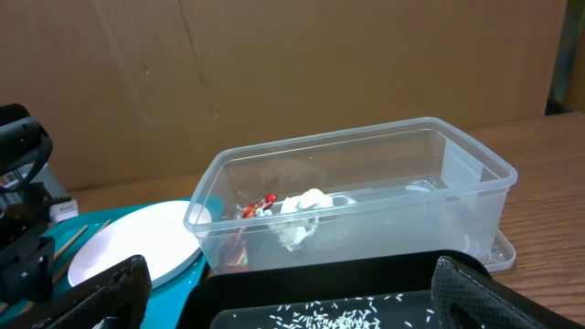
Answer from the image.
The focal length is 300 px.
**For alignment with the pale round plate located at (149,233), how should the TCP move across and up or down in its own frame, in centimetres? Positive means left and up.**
[+21.6, -21.3]

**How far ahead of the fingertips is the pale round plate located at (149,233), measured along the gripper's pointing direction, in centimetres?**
29.2

